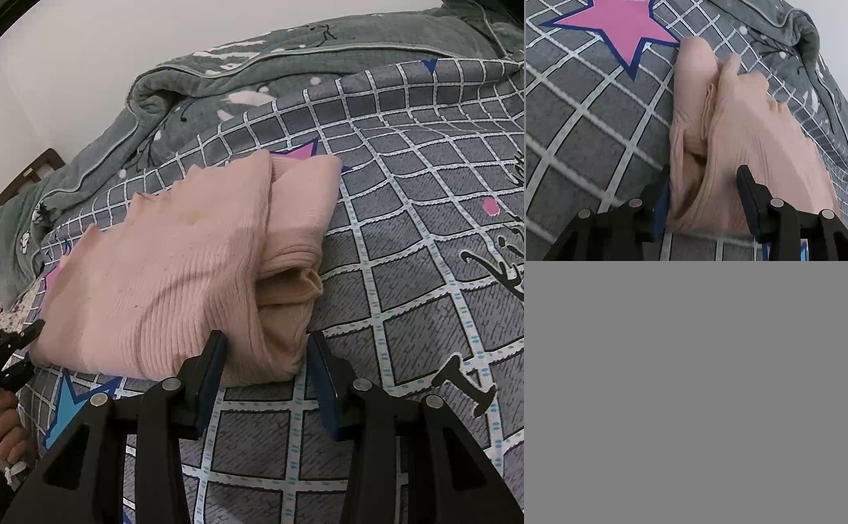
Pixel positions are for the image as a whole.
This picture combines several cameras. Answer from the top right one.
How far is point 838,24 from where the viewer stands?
455mm

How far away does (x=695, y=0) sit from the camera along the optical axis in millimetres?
236

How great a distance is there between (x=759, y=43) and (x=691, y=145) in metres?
0.315

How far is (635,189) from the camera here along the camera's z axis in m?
0.098

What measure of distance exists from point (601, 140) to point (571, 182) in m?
0.033

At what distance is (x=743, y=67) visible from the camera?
12.33 inches

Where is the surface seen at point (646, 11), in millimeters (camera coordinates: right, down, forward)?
(-62, -164, 203)

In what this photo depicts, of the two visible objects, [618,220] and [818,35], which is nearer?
[618,220]

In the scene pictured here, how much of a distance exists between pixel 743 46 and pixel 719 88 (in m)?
0.194

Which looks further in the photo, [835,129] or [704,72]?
[835,129]

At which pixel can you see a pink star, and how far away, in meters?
[617,20], 0.165 meters

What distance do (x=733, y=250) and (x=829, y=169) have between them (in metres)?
0.495

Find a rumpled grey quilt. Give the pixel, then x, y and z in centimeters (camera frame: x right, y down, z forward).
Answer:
(767, 3), at (18.4, -30.8, 31.0)

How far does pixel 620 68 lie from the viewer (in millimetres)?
140

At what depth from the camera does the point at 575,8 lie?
5.34 inches

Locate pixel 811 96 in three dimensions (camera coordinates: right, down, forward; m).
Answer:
(0.322, -0.089, 0.373)

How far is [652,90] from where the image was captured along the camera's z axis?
0.152m

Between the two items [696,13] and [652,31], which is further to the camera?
[696,13]

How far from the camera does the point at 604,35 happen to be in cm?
14.7
